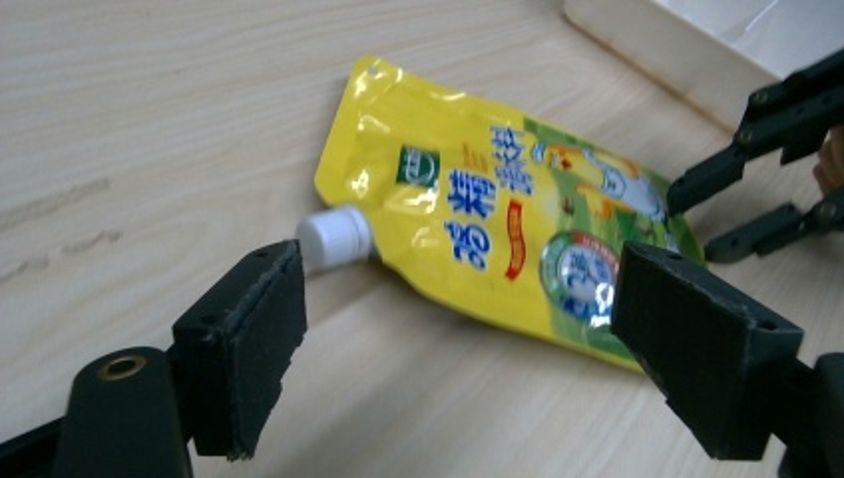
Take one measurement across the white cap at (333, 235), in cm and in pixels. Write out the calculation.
Actual size: about 2.1 cm
Edges: (326, 210), (342, 263)
Size in the image = sqrt((342 - 326)^2 + (263 - 210)^2) = 55 px
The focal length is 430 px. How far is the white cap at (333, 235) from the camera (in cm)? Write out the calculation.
Distance from the camera = focal length * actual size / size in the image = 430 * 2.1 / 55 = 16.4 cm
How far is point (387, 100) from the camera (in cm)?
23.2
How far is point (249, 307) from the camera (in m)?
0.072
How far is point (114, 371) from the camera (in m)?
0.062
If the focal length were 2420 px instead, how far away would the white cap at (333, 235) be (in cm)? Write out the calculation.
Distance from the camera = focal length * actual size / size in the image = 2420 * 2.1 / 55 = 92.4 cm
